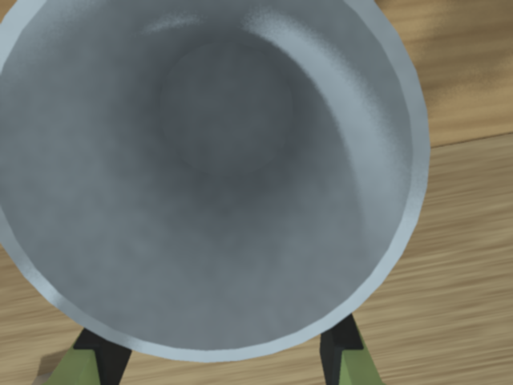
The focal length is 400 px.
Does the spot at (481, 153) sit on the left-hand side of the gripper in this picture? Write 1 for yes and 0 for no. 0
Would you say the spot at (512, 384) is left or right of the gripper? Right
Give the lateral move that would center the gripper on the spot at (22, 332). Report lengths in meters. 0.097 m to the left
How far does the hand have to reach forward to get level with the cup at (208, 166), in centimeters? About 4.4 cm
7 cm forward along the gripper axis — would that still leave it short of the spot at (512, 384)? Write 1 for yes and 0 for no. 0
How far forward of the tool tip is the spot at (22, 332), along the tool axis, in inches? About 1.7 in
